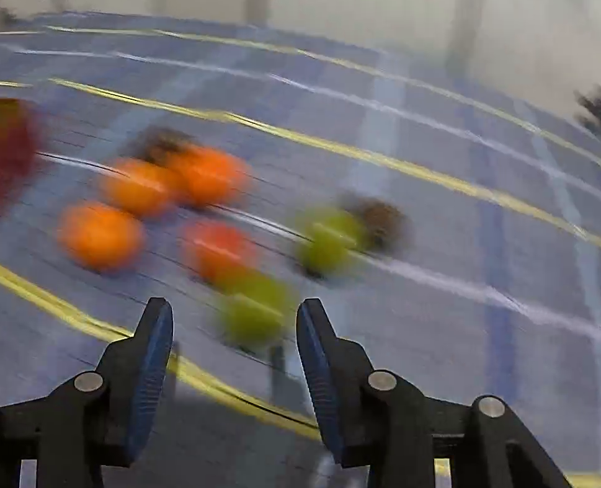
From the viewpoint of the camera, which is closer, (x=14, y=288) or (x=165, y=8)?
(x=14, y=288)

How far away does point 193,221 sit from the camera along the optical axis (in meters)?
0.230

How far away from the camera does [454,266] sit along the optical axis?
238 mm

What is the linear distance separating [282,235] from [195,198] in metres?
0.058

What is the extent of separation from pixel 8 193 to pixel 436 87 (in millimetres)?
498

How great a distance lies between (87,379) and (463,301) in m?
0.209

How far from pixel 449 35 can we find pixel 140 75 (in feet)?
2.304

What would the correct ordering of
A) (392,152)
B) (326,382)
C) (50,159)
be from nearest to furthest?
(326,382)
(50,159)
(392,152)

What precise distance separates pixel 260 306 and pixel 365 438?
9.3 centimetres

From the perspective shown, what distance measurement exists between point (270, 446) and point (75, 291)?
12.9cm

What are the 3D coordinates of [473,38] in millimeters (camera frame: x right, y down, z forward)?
(418, -449, 716)

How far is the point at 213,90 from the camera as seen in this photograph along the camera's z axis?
0.362 meters

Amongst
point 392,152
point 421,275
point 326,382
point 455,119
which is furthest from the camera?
point 455,119

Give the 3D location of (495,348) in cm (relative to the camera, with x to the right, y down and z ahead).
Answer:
(11.7, 6.2, 19.8)

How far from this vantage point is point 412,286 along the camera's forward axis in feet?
0.728

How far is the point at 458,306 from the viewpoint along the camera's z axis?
21.7 cm

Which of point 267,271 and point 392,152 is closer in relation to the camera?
point 267,271

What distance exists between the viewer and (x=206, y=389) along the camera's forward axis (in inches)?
6.35

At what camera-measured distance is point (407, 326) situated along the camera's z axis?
202 mm

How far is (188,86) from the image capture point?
36.3 cm

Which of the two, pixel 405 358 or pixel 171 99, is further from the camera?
pixel 171 99

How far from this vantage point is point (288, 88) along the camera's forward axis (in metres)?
0.386

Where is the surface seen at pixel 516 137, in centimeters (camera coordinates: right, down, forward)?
(27.1, -12.0, 40.1)
